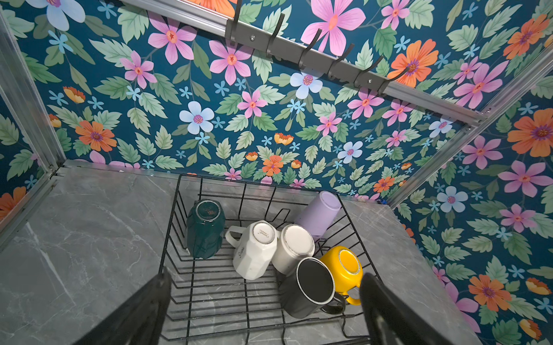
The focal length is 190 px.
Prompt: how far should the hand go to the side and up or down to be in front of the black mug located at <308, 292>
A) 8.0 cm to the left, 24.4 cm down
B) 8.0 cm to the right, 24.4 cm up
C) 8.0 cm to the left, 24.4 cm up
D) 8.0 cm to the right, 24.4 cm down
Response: D

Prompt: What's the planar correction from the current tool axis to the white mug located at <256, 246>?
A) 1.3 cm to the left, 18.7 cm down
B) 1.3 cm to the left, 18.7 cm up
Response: A

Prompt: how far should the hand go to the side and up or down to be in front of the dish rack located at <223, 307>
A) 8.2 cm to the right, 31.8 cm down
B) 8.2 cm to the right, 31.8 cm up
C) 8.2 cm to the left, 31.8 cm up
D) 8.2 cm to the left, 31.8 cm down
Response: D

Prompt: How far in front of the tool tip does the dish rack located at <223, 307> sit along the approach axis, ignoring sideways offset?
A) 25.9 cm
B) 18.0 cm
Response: B

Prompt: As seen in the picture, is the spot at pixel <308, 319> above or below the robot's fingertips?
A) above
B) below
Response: B

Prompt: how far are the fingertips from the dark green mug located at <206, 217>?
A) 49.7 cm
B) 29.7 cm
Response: B

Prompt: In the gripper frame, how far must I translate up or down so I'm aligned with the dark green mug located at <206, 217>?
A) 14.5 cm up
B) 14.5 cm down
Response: B

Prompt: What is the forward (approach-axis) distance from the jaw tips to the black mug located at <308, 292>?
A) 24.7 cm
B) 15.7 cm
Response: B

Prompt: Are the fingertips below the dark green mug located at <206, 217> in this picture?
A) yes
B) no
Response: A

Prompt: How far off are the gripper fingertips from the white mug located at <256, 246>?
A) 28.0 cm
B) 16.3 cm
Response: A

